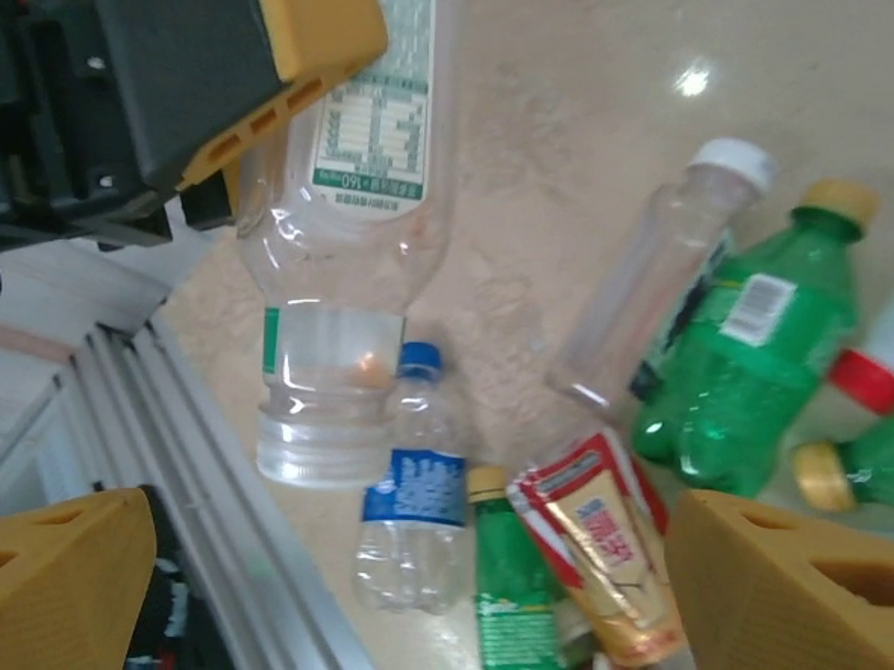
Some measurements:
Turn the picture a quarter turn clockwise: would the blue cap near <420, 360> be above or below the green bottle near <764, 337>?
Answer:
Above
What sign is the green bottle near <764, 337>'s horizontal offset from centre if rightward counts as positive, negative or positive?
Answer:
Positive
